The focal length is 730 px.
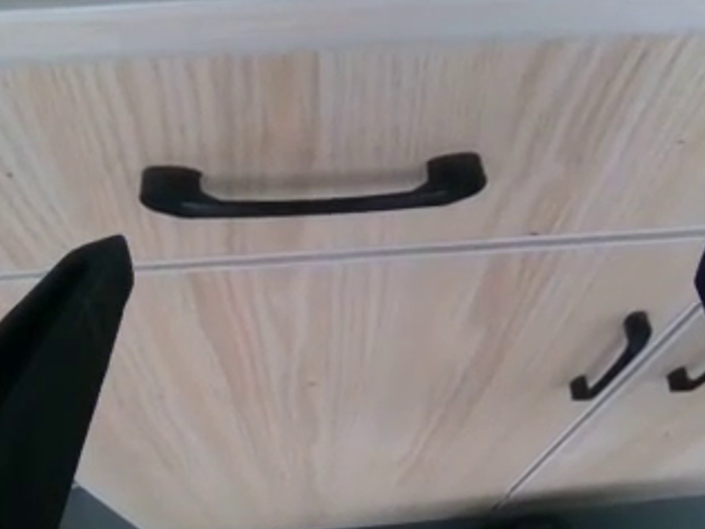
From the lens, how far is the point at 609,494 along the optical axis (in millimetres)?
913

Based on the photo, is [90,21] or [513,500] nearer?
[90,21]

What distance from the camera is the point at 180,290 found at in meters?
0.35

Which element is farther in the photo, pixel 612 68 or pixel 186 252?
pixel 186 252

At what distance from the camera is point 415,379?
0.49 m

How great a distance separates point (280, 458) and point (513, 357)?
9.48 inches

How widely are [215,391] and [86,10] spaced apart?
0.987 ft

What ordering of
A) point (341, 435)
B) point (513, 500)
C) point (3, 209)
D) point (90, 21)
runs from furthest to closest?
point (513, 500) > point (341, 435) > point (3, 209) > point (90, 21)

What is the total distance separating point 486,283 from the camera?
372mm

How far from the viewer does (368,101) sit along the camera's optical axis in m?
0.25

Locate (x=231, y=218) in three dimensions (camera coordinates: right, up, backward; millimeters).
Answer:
(-44, 17, -273)

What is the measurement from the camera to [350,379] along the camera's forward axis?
0.47m

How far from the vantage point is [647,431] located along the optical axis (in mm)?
662

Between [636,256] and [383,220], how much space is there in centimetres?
13.8

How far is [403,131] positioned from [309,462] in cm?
43.9

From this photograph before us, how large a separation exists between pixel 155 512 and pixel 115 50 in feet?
2.07

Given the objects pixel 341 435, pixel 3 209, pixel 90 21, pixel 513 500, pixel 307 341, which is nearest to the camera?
pixel 90 21

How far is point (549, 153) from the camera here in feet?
0.93

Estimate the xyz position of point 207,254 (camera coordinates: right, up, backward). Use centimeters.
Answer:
(-6.2, 0.4, -32.3)

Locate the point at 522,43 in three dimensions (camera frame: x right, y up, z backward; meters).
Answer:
(0.053, 0.068, -0.232)

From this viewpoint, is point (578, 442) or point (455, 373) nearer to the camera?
point (455, 373)

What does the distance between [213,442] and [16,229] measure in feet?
1.00

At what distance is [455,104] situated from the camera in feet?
0.83
